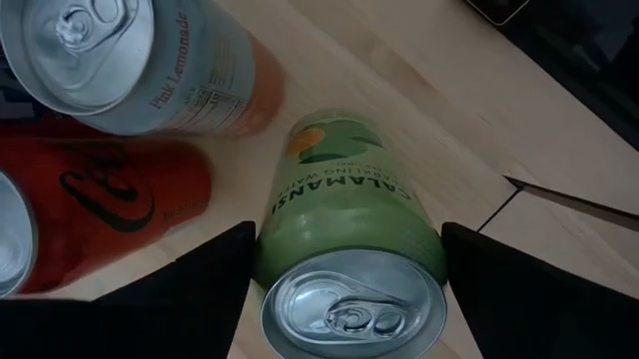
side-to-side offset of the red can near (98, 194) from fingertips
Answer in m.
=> 0.102 m to the left
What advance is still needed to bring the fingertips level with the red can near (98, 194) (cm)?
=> 2.6 cm
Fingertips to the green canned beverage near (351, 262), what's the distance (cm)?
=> 2.2 cm
